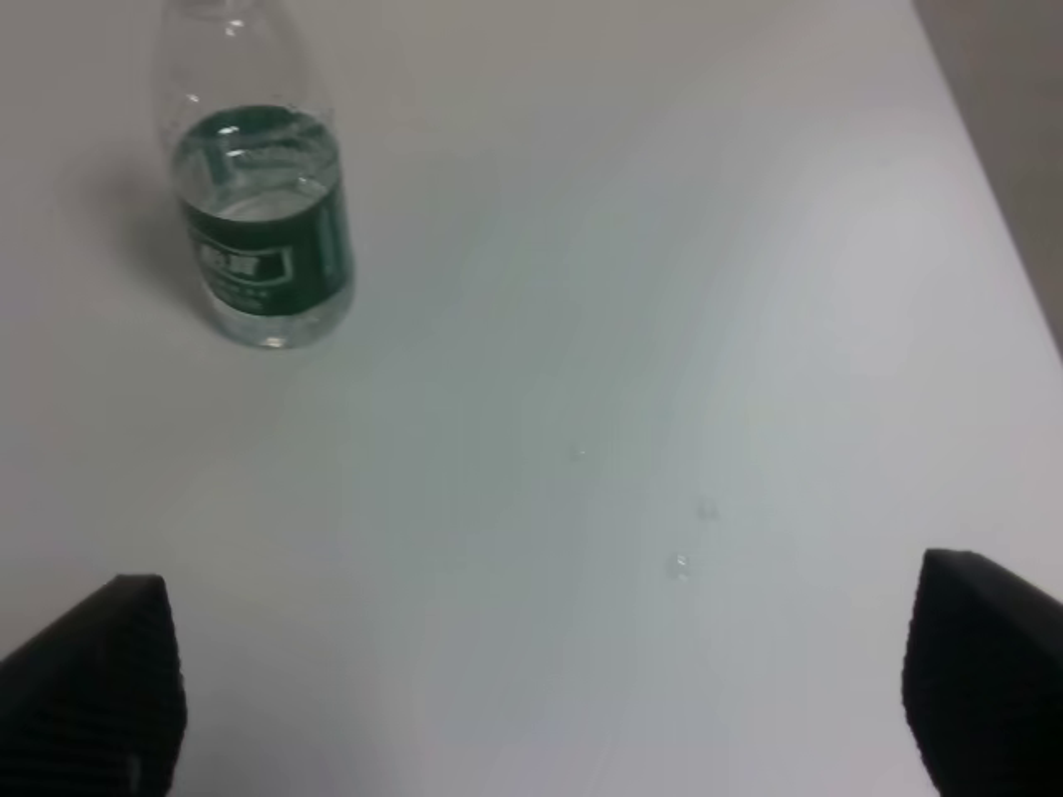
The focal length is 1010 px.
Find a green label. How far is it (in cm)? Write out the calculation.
Location: (244, 156)
Edges: (188, 221), (343, 201)
Size in the image = sqrt((343 - 188)^2 + (221 - 201)^2) = 156 px
Real size: about 5.5 cm
Distance from the camera = focal length * real size / size in the image = 1010 * 5.5 / 156 = 35.6 cm
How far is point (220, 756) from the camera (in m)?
0.318
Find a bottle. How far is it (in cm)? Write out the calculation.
Location: (241, 107)
Edges: (174, 189), (338, 144)
Size in the image = sqrt((338 - 174)^2 + (189 - 144)^2) = 170 px
Real size: about 5.8 cm
Distance from the camera = focal length * real size / size in the image = 1010 * 5.8 / 170 = 34.5 cm
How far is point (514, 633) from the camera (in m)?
0.349
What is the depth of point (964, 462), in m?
0.405
